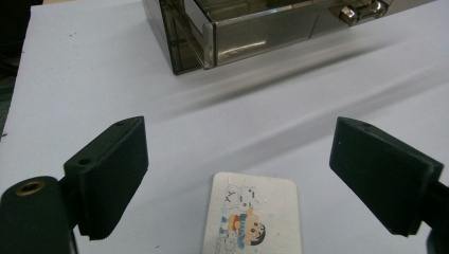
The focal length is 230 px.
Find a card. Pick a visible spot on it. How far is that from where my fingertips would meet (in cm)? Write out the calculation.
Where the fingertips would meet: at (245, 131), depth ≈ 11.2 cm
Card: at (252, 219), depth ≈ 15.0 cm
Ahead = object depth − fingertip depth = 15.0 − 11.2 = 3.8 cm
Right of the fingertips ≈ 0.8 cm
Down from the fingertips ≈ 5.9 cm
Total distance = √(ahead² + right² + down²) = √(3.8² + 0.8² + 5.9²) = 7.1 cm
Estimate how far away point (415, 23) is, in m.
0.297
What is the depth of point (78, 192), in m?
0.065
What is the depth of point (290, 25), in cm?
14.3
